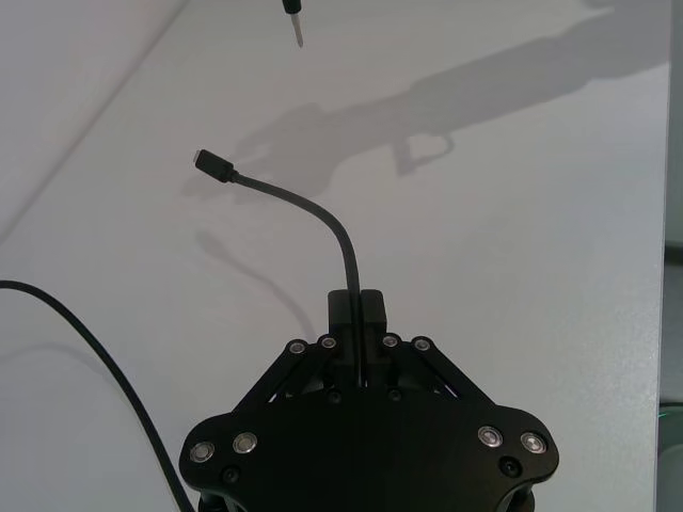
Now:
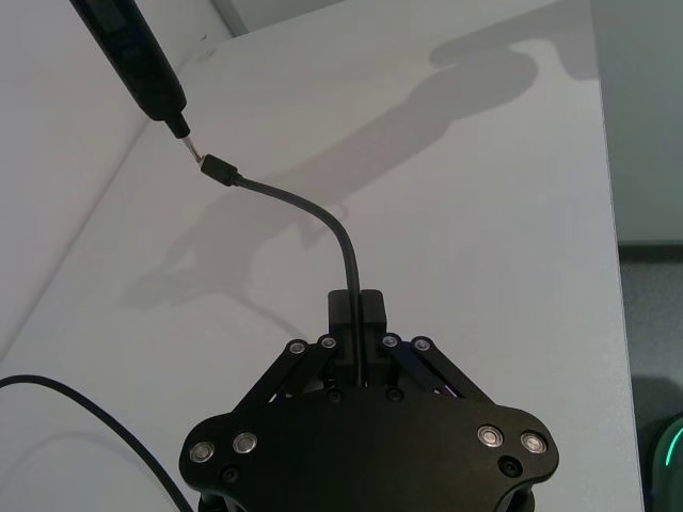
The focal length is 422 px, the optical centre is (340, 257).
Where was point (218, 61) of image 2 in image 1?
out of view
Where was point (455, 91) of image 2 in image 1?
[509, 40]
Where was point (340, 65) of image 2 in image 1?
out of view
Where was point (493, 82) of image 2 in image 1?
[552, 36]
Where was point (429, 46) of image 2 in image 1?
out of view
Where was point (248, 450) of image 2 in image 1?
on the gripper
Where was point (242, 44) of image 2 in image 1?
out of view
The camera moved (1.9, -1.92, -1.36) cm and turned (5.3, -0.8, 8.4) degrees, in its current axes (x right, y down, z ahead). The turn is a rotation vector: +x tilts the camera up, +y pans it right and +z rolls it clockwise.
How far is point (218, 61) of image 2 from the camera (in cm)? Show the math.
Same point in image 1: out of view, so can't triangulate
Estimated depth ≈ 66.7 cm
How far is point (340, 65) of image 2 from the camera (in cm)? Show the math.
Same point in image 1: out of view, so can't triangulate
Estimated depth ≈ 50.3 cm
